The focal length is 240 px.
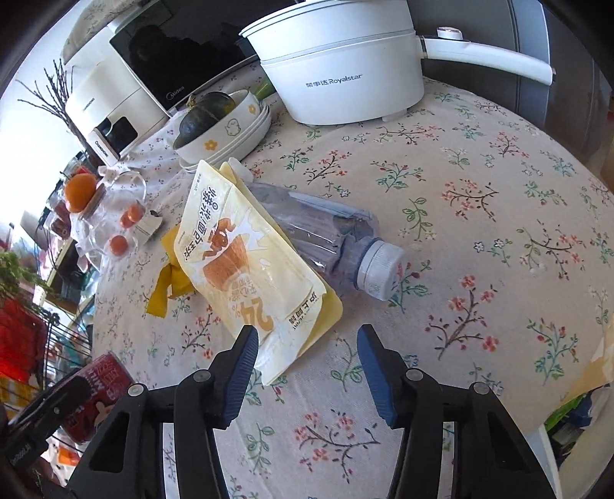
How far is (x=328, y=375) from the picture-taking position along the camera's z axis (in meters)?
0.14

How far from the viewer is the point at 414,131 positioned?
0.22 m

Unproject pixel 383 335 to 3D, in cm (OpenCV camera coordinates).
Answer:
(4.8, 4.2, 14.1)

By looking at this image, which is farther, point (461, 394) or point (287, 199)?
point (287, 199)

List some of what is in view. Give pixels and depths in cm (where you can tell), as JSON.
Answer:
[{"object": "pale yellow snack pouch", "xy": [245, 264], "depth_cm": 14.8}, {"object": "clear plastic bottle", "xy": [334, 234]}]

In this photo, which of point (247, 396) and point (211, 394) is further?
point (247, 396)

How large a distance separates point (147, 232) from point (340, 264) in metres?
0.33

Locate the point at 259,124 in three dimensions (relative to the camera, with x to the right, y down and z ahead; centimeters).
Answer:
(-7.0, -20.6, 28.5)

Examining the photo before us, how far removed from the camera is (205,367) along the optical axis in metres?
0.18

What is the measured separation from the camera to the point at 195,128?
264 mm

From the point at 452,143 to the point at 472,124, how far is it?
63mm

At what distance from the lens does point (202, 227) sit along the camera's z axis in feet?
0.56

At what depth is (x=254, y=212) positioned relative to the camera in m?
0.13

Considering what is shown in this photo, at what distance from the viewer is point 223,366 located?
8.2cm

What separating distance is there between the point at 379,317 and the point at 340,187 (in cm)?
13.1

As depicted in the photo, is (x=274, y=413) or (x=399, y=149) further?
(x=399, y=149)

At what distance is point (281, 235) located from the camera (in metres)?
0.13

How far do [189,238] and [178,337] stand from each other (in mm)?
104
